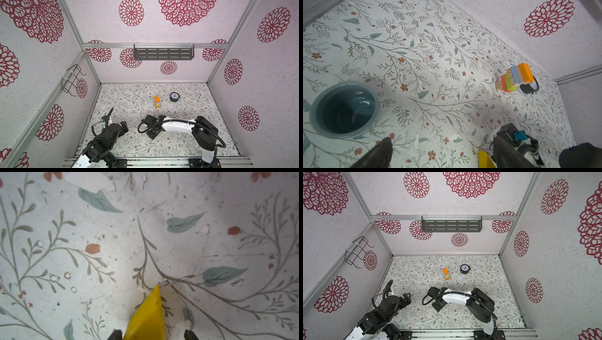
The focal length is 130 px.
I want to touch the yellow wedge at pixel (145, 338). How should I move, in my own frame?

0.4 cm to the left; 1.6 cm up; 1.1 cm back

